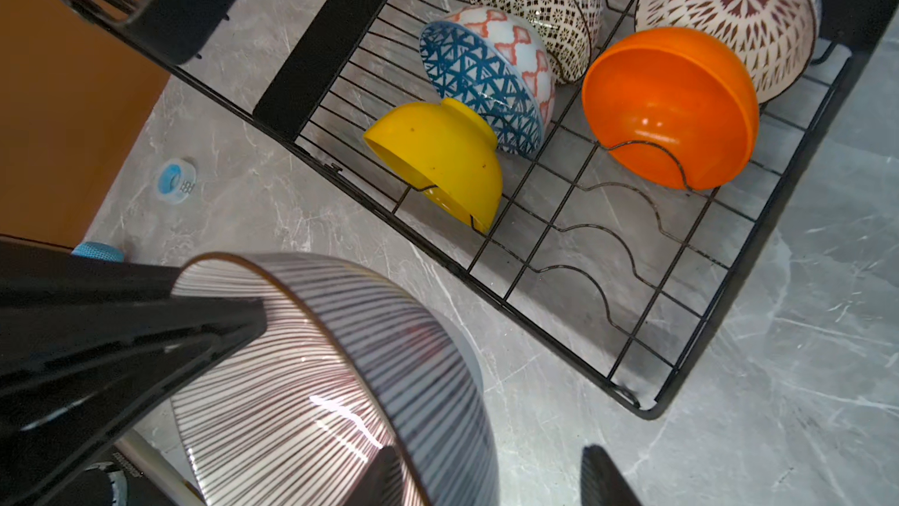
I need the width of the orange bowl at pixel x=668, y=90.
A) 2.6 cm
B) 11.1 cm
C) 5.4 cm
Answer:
B)
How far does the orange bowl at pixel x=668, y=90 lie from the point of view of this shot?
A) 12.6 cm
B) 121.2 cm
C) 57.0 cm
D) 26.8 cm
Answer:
D)
